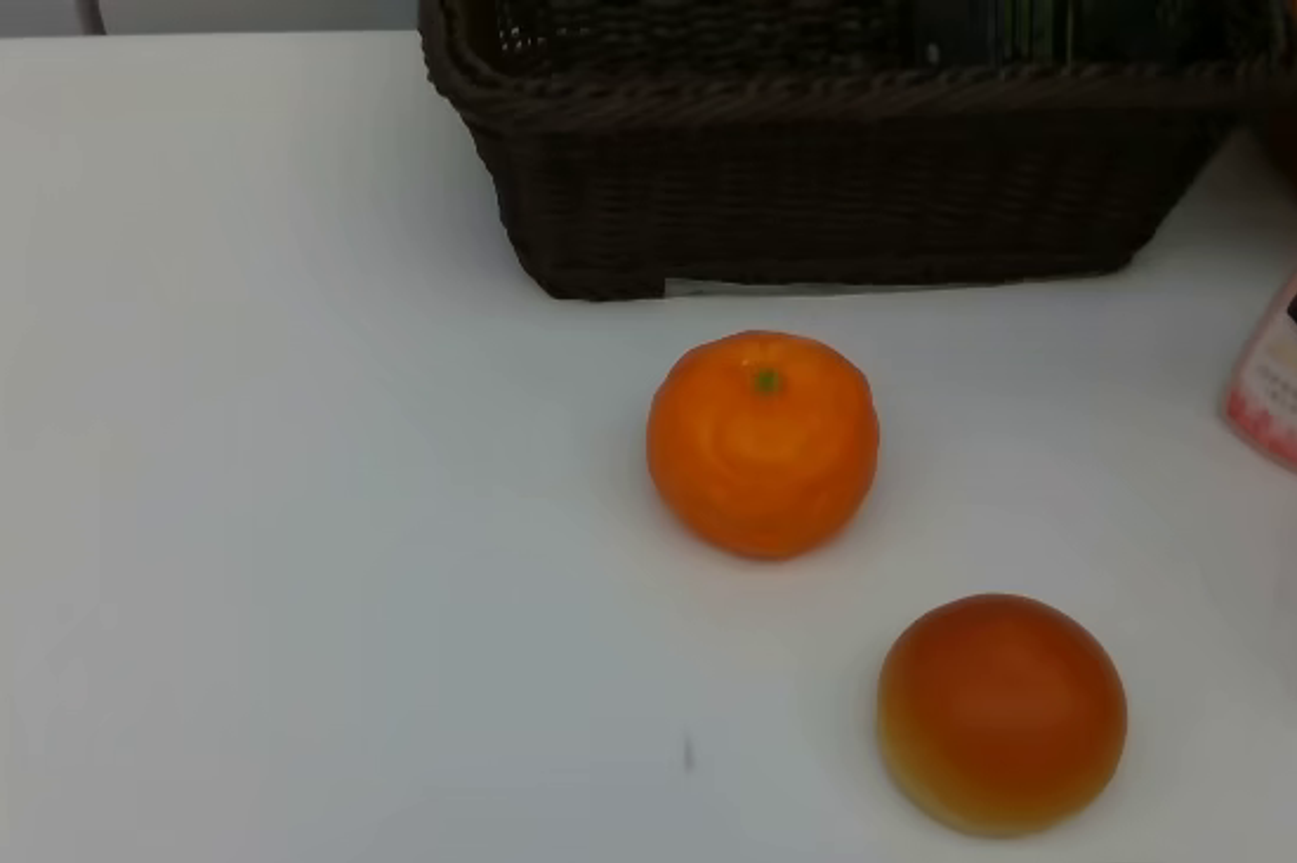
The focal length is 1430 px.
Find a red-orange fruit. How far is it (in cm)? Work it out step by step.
Position in the image: (1005, 715)
Endpoints: (878, 715), (1126, 715)
Apparent span = 1126 − 878 = 248 px
True span ≈ 6.1 cm
Distance = focal length × true span / apparent span = 1430 × 6.1 / 248 = 35.2 cm
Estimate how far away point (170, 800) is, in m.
0.382
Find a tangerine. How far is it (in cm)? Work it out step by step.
Position in the image: (765, 442)
Endpoints: (647, 445), (878, 445)
Apparent span = 878 − 647 = 231 px
True span ≈ 6.8 cm
Distance = focal length × true span / apparent span = 1430 × 6.8 / 231 = 42.1 cm
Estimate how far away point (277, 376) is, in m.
0.477
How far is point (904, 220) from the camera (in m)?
0.475
